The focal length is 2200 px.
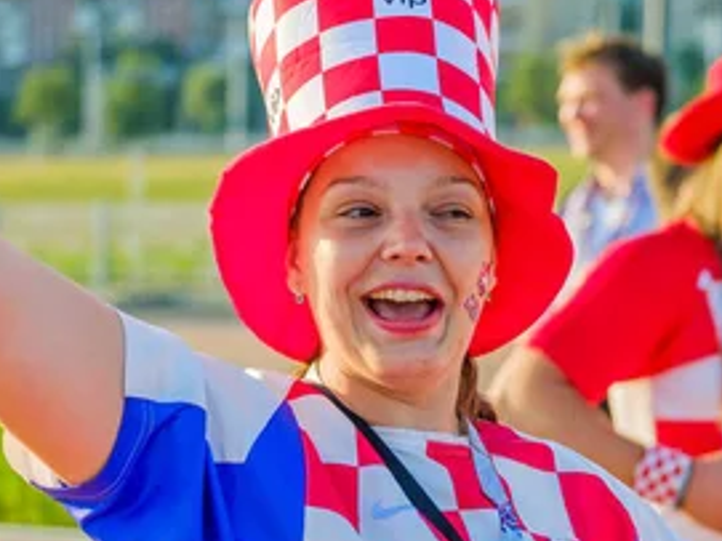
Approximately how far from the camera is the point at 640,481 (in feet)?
14.4

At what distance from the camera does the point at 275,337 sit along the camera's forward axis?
8.92 feet

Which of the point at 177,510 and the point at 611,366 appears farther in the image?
the point at 611,366

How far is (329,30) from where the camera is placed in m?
2.59

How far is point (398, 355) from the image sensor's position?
2455 mm

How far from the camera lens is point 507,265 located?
110 inches

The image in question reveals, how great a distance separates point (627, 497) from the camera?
2.65 metres

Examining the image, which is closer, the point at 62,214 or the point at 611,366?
the point at 611,366

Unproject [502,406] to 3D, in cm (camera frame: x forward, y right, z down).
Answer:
(456, 29, 28)

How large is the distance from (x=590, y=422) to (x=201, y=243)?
28144mm

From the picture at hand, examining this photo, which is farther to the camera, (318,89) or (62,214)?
(62,214)

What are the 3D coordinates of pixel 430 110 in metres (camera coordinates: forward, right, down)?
(2.46, 0.08, -0.18)

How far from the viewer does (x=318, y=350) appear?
2690 millimetres

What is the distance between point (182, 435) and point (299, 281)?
417mm

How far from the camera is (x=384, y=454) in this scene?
243 centimetres

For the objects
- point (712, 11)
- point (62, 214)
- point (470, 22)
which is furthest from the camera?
point (712, 11)

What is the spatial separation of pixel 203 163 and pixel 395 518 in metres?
72.3

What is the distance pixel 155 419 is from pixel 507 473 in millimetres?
492

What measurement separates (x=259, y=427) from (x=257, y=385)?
0.06m

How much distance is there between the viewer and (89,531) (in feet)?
7.53

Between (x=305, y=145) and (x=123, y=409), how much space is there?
431mm

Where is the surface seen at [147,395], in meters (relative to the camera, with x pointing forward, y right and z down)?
(2.25, -0.22, 0.13)

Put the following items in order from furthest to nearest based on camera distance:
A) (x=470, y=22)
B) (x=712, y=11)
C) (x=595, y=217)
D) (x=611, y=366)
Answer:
(x=712, y=11) → (x=595, y=217) → (x=611, y=366) → (x=470, y=22)
